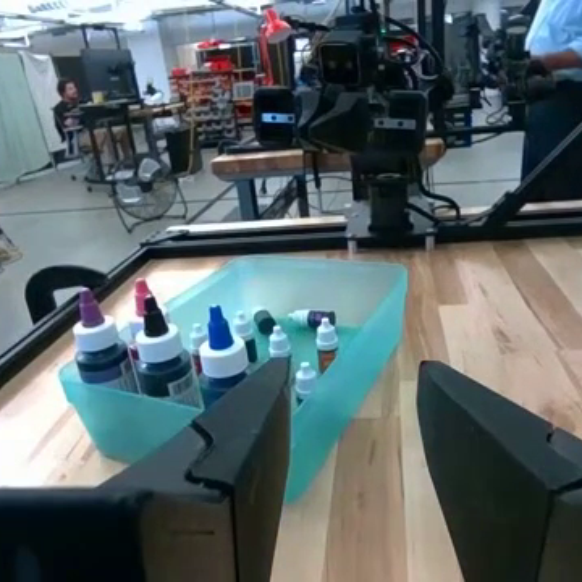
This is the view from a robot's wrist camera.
What is the depth gap between the gripper fingertips and the bottle at pixel (167, 377), along the approach direction only? Use a full sentence. Only counting the approach direction, the bottle at pixel (167, 377) is forward of the fingertip plane by 19.7 cm.
Is the bottle at pixel (167, 377) to your left, gripper-wise? (Y/N) Y
